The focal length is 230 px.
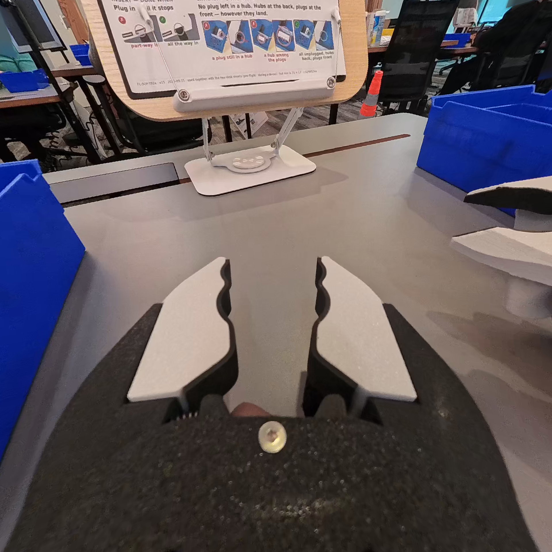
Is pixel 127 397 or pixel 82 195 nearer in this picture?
pixel 127 397

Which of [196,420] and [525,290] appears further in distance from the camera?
[525,290]

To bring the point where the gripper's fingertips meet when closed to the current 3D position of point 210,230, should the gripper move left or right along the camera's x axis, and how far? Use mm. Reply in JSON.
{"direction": "left", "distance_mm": 86}

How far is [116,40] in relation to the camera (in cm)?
25.1

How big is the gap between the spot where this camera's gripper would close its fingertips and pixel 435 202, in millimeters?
324

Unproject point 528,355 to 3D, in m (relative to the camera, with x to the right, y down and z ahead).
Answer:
(0.198, 0.062, 0.182)

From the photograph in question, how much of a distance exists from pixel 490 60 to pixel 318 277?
3960 millimetres

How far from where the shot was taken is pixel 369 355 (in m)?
0.07

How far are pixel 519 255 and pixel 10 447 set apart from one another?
0.33 metres

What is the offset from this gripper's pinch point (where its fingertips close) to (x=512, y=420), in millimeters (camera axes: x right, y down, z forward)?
(157, 105, 9)

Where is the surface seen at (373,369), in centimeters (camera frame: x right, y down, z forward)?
(2.8, 2.7, 6.7)

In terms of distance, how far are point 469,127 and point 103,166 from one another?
0.64 m

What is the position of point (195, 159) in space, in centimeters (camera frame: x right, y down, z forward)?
(-17.0, -24.8, 49.2)

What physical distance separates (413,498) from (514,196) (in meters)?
0.20

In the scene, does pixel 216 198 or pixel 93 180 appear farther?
pixel 93 180

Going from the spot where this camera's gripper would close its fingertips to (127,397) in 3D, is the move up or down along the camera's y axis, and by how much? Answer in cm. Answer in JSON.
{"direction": "down", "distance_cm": 4.1}

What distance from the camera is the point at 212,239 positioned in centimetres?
29.8

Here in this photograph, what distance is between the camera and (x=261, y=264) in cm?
26.4

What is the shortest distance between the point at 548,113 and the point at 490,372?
49.3cm

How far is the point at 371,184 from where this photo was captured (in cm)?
38.7

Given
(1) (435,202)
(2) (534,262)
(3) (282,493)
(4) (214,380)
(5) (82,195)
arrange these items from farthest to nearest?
(5) (82,195), (1) (435,202), (2) (534,262), (4) (214,380), (3) (282,493)

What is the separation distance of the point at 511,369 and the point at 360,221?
0.21 meters

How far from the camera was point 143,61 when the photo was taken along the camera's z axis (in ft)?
0.86

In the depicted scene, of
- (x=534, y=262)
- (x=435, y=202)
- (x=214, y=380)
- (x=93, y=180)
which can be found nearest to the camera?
(x=214, y=380)

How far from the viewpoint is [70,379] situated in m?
0.18

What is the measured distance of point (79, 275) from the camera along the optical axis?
0.852 ft

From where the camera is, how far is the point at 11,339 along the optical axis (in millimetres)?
164
